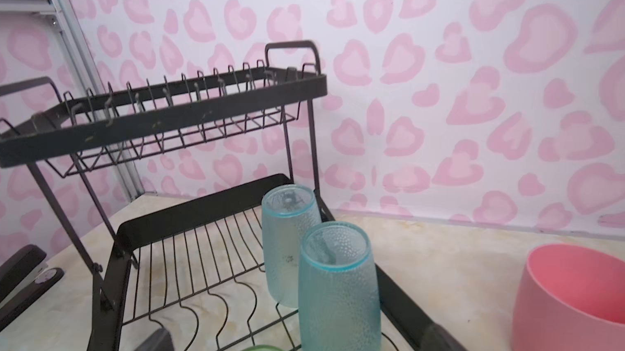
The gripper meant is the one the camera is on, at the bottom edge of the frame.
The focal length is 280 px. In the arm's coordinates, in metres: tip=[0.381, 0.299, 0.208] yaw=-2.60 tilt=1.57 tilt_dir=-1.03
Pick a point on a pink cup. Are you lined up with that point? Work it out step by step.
Pink cup: at (599, 325)
Going straight down, the gripper lands: below the image
Error right in the image ≈ 0.197 m
Error up in the image ≈ 0.064 m
Image right, in the arm's axes = (cos(yaw), sin(yaw)) = (cos(-2.60), sin(-2.60)) = (-0.857, -0.516)
Image up, in the arm's axes = (-sin(yaw), cos(yaw)) = (0.516, -0.857)
Move = error right × image right + error up × image up = 0.197 × (-0.857, -0.516) + 0.064 × (0.516, -0.857) = (-0.136, -0.157) m
Target = tip + move = (0.381, 0.299) + (-0.136, -0.157) = (0.245, 0.142) m
Distance to move = √((-0.136)² + (-0.157)²) = 0.208 m
Lined up (within 0.02 m)? 0.208 ≥ 0.02, so no
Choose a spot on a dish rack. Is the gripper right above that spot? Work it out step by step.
Dish rack: at (183, 279)
Going straight down, the gripper lands: below the image
Error right in the image ≈ -0.179 m
Error up in the image ≈ 0.230 m
Image right, in the arm's axes = (cos(yaw), sin(yaw)) = (cos(-2.60), sin(-2.60)) = (-0.857, -0.516)
Image up, in the arm's axes = (-sin(yaw), cos(yaw)) = (0.516, -0.857)
Move = error right × image right + error up × image up = -0.179 × (-0.857, -0.516) + 0.230 × (0.516, -0.857) = (0.272, -0.105) m
Target = tip + move = (0.381, 0.299) + (0.272, -0.105) = (0.653, 0.194) m
Distance to move = √(0.272² + (-0.105)²) = 0.292 m
Lined up (within 0.02 m)? 0.292 ≥ 0.02, so no
